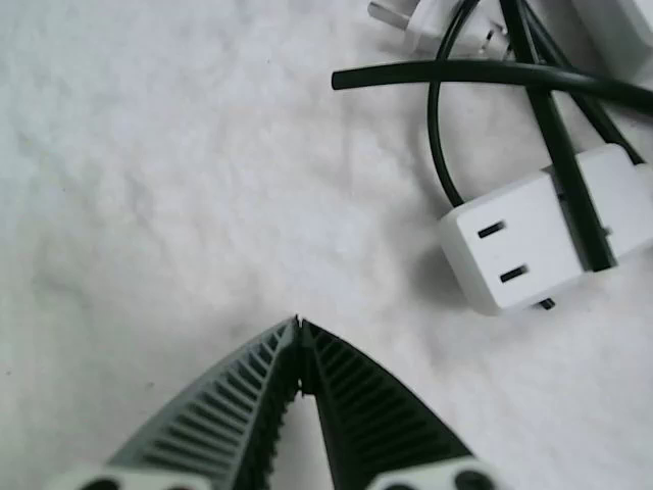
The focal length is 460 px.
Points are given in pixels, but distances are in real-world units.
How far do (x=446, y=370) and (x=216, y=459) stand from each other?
0.07 m

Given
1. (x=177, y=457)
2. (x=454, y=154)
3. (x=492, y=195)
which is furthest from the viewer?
(x=454, y=154)

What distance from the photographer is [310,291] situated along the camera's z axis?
133mm

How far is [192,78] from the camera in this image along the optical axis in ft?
0.48

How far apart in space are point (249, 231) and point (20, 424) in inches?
3.56

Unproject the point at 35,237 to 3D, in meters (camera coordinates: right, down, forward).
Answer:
(-0.089, -0.001, 0.147)

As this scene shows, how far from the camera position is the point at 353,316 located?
0.13 meters

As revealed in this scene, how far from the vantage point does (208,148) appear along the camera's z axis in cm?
14.2

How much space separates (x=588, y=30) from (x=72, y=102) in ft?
0.52

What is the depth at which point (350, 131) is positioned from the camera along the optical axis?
0.450 feet

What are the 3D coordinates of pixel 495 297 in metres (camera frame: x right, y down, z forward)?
(0.041, 0.013, 0.106)

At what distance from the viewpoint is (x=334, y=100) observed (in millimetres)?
139

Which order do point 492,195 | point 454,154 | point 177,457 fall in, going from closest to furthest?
1. point 177,457
2. point 492,195
3. point 454,154

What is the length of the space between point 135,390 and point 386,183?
0.311 ft

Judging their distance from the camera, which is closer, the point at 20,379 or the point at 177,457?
the point at 177,457

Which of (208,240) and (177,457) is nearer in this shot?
(177,457)

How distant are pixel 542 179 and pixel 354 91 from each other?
2.34 inches

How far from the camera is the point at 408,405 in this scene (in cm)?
9.4

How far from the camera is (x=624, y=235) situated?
10.9cm

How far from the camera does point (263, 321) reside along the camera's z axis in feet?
0.44

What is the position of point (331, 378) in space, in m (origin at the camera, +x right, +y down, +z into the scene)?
(0.003, 0.030, 0.102)

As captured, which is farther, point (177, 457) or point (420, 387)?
point (420, 387)

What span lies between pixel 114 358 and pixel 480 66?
0.13m
